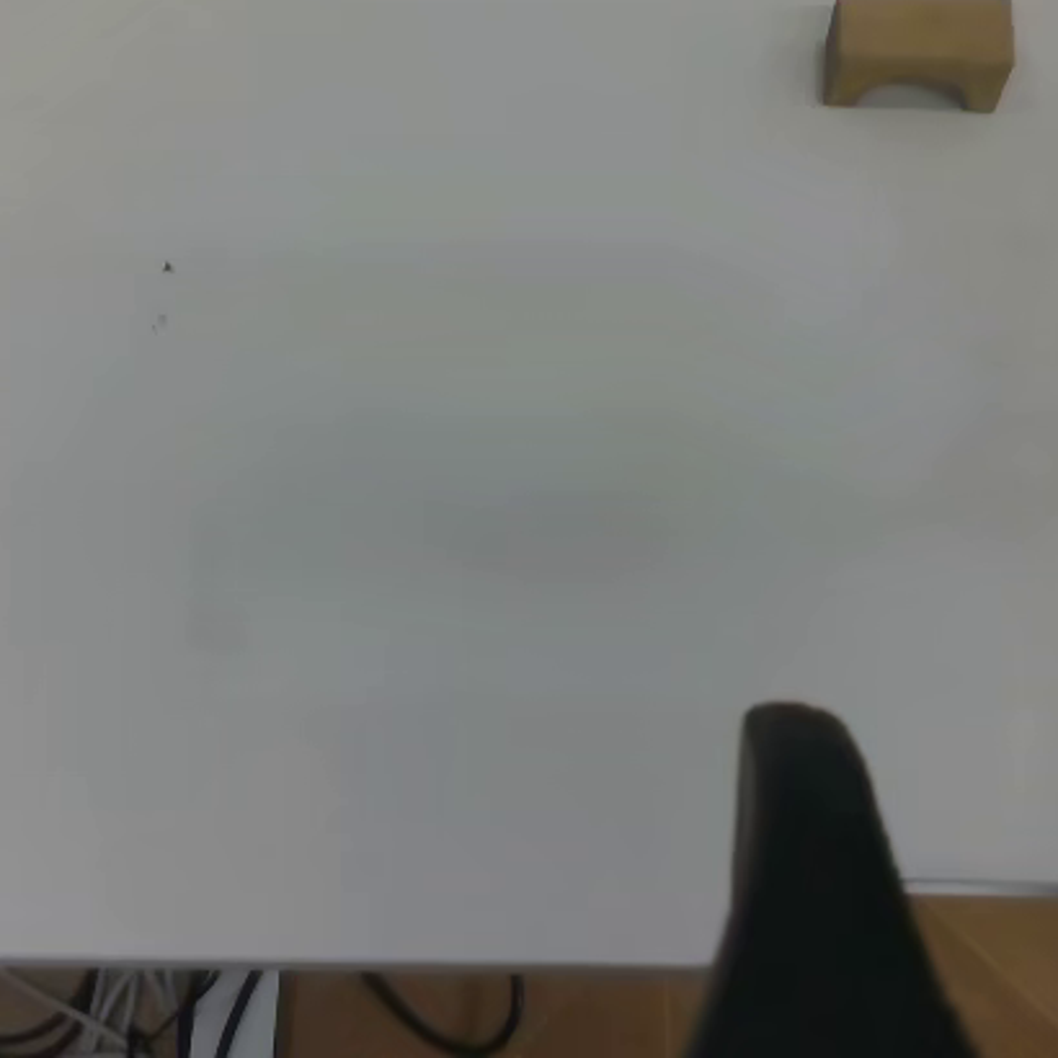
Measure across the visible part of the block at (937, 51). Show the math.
Physical size ≈ 6.3 cm
Edge pixels: (828, 46), (1013, 55)
Size in pixels = √((1013 − 828)² + (55 − 46)²) = 185 px
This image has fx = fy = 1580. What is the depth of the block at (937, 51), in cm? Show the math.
Depth = focal length × physical size ÷ size in pixels = 1580 × 6.3 ÷ 185 = 53.8 cm
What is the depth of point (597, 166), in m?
0.57
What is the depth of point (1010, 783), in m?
0.47
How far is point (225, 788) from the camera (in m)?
0.47
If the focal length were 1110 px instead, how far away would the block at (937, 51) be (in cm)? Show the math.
Depth = focal length × physical size ÷ size in pixels = 1110 × 6.3 ÷ 185 = 37.8 cm
